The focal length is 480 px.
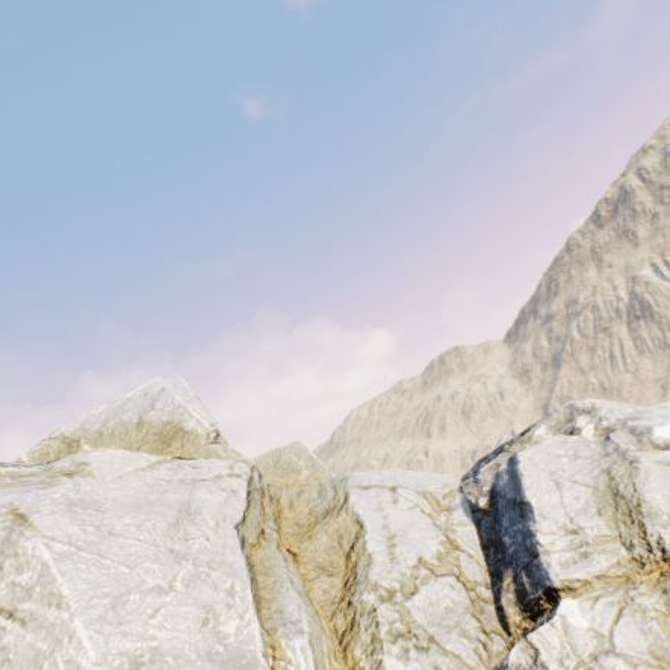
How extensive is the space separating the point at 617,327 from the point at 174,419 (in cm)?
7235

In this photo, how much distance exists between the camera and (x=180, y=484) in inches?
350

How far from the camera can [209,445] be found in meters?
10.6

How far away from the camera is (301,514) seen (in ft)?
33.9

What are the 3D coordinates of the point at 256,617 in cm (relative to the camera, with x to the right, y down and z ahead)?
(-113, 406, 658)

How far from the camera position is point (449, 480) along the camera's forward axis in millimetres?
12169

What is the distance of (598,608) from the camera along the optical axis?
6.91 m

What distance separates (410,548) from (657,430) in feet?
16.9

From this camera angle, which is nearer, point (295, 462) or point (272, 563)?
point (272, 563)

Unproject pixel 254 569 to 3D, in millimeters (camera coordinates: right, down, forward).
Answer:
(-1387, 4069, 8012)

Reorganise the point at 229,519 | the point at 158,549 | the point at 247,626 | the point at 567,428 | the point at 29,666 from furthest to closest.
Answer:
the point at 567,428
the point at 229,519
the point at 158,549
the point at 247,626
the point at 29,666

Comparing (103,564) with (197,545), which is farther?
(197,545)

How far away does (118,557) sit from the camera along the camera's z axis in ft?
22.4

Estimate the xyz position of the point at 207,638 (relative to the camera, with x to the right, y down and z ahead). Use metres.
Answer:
(-1.67, 4.00, 6.01)

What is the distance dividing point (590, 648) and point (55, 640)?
7120 millimetres

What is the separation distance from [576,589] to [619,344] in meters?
68.5

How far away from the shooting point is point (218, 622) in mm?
6303

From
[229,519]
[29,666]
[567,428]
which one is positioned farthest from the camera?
[567,428]

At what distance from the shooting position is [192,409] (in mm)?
11422

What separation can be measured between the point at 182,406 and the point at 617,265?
84.9m

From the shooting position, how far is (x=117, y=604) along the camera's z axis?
607cm

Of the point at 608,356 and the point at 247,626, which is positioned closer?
the point at 247,626

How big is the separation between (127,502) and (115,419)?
3.84 meters
